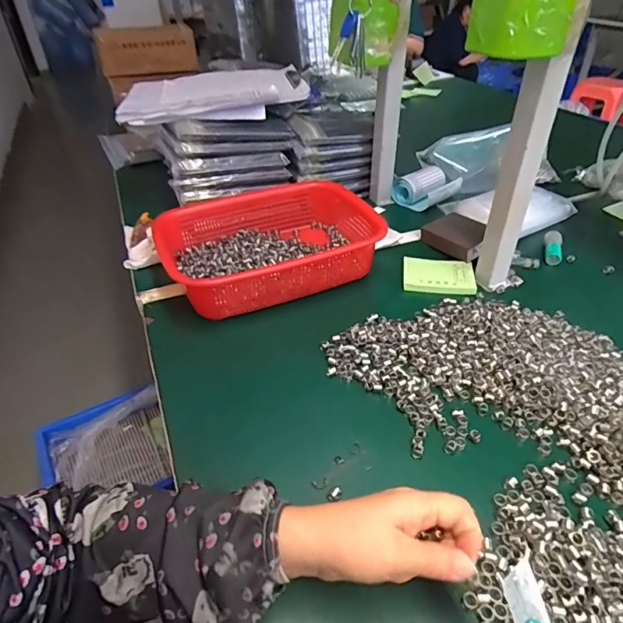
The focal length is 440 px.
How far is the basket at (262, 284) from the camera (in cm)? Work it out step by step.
Opposite edges: (166, 272), (382, 219)
Real span ≈ 31.0 cm
Apparent span = √((382 − 166)² + (272 − 219)²) = 222 px
Distance = focal length × real span / apparent span = 440 × 31.0 / 222 = 61.4 cm
